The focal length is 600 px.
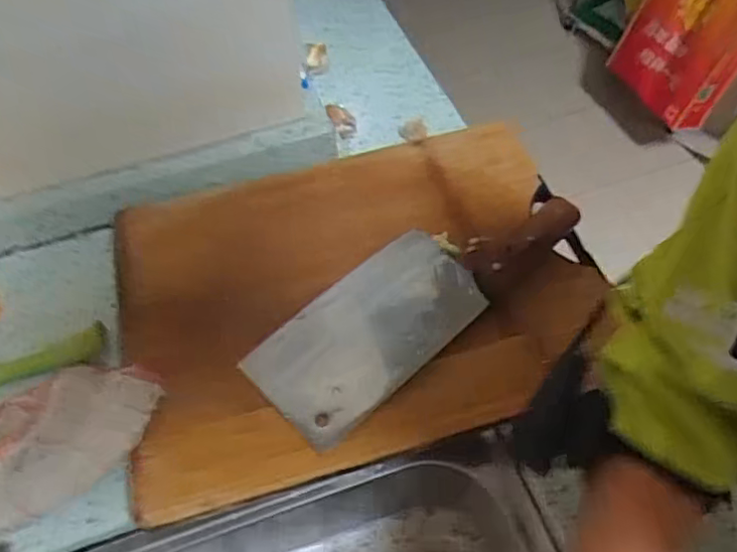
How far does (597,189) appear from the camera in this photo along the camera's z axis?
174.1 cm

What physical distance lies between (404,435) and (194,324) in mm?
192

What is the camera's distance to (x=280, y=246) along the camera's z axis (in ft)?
1.756

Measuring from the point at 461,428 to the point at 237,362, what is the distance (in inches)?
7.11

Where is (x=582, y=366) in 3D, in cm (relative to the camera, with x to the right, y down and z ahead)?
(12.0, 5.1, 33.9)

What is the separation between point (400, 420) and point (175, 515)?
0.546ft

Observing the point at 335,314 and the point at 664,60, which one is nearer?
the point at 335,314

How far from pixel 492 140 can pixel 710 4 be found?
1227 mm

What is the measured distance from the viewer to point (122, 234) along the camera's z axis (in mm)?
558

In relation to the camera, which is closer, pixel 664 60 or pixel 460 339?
pixel 460 339

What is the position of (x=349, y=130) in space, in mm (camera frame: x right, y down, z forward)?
(-20, -155, 644)

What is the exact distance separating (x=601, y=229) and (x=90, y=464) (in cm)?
175.4

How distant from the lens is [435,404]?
448mm

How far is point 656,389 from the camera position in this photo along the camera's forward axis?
11.97 inches

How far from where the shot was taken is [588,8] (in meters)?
2.024

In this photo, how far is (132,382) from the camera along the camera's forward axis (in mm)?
434

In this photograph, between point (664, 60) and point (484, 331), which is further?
point (664, 60)

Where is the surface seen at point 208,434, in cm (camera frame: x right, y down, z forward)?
(-11.7, 11.6, 44.2)

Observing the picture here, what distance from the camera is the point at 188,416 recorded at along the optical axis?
44.9 centimetres

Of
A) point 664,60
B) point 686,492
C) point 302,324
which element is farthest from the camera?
point 664,60

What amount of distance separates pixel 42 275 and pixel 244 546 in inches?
11.94

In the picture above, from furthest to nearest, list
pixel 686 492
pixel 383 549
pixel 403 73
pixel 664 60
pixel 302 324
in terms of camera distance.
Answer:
1. pixel 664 60
2. pixel 403 73
3. pixel 383 549
4. pixel 302 324
5. pixel 686 492

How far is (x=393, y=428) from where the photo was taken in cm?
43.7
